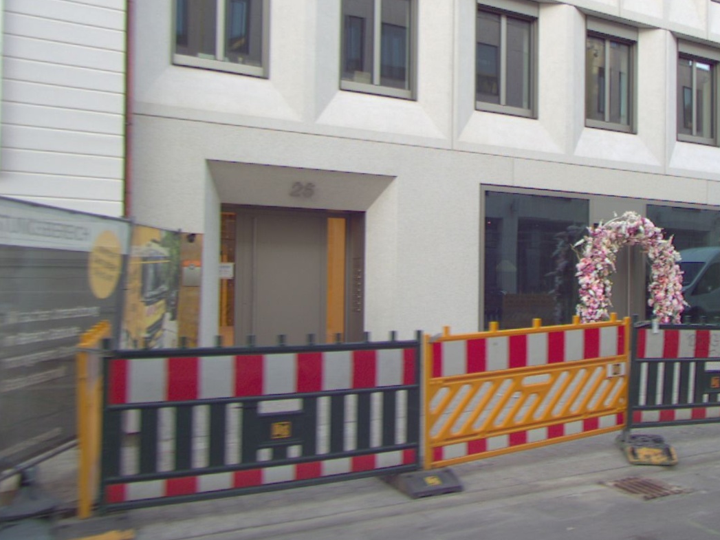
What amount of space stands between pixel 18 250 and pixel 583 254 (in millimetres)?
10066

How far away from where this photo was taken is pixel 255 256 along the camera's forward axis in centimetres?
1189

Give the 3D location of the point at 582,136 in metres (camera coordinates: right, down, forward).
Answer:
(4.44, -2.55, 13.05)

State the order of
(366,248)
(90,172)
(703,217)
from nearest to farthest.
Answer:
(90,172)
(366,248)
(703,217)

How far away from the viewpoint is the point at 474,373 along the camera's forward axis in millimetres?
5170

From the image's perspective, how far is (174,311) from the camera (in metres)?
9.96

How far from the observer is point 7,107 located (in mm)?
8898

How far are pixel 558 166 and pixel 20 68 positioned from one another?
884 centimetres

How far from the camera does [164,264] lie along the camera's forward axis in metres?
8.97

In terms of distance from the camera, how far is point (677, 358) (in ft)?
19.6

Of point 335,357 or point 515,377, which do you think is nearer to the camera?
point 335,357

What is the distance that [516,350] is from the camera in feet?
17.5

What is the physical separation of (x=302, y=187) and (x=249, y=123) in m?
1.30

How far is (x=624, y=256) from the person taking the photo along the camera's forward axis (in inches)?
534

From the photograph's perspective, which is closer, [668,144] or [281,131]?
[281,131]

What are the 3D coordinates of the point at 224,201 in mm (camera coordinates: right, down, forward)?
(-2213, -1093, 11645)

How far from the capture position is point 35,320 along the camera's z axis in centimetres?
512

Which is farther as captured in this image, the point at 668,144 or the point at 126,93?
the point at 668,144

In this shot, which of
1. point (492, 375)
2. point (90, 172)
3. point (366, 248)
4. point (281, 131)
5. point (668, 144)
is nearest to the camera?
point (492, 375)

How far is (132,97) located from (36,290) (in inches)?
211

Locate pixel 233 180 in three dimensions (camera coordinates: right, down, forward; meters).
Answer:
(-1.90, -1.33, 10.71)

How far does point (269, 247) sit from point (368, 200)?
188 centimetres

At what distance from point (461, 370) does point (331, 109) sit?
685cm
